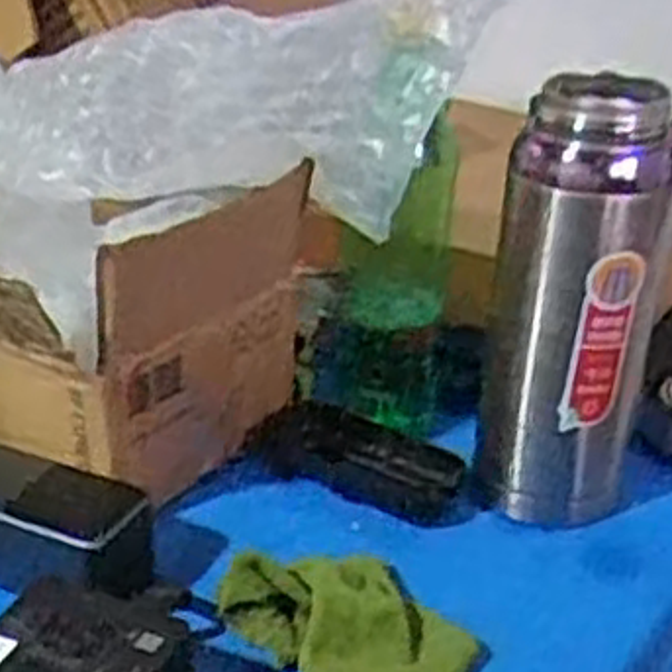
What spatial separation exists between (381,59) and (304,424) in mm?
200

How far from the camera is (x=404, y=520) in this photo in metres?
0.656

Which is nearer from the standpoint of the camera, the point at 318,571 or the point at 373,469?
the point at 318,571

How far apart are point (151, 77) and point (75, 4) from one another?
185 mm

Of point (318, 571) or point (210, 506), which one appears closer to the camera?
point (318, 571)

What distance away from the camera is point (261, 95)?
645 millimetres

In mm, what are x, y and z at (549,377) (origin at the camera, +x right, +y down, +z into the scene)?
(101, 21, 614)

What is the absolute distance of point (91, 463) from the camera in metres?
0.615

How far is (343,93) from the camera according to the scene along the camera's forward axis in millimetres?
638

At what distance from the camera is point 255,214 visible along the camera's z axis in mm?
610

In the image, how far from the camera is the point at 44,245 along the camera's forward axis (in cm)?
65.2

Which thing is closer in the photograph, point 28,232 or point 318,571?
point 318,571

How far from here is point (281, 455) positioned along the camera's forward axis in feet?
2.252

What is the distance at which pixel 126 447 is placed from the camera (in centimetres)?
61.1

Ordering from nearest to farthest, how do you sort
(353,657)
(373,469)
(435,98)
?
1. (353,657)
2. (435,98)
3. (373,469)

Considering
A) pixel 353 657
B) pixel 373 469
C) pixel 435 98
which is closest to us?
pixel 353 657

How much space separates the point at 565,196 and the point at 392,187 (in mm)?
98

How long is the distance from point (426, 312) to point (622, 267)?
15.7 centimetres

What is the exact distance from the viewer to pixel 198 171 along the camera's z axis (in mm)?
636

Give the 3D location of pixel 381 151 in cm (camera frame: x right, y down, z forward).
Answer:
(2.1, -9.0, 64.0)

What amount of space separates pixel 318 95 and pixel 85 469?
8.65 inches

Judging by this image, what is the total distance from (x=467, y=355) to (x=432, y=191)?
0.353 feet

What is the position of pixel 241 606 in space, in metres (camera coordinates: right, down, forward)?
(-0.043, 0.124, 0.566)
